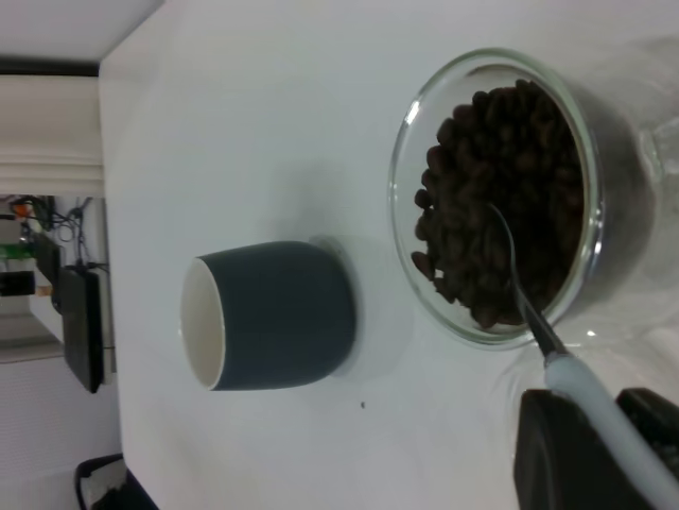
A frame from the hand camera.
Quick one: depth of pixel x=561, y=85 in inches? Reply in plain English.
The camera is separated from pixel x=561, y=85 by 7 in.

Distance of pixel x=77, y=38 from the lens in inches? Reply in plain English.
The distance from the camera to pixel x=77, y=38 is 32 in.

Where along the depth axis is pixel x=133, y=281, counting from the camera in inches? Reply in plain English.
The picture puts pixel x=133, y=281 at a depth of 34 in.

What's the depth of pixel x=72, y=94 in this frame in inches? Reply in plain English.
Looking through the camera, pixel x=72, y=94 is about 37 in away.

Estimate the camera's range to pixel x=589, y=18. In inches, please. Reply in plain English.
Looking through the camera, pixel x=589, y=18 is about 10 in away.

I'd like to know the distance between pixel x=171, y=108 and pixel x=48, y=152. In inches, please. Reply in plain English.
Pixel x=171, y=108 and pixel x=48, y=152 sit about 14 in from each other.

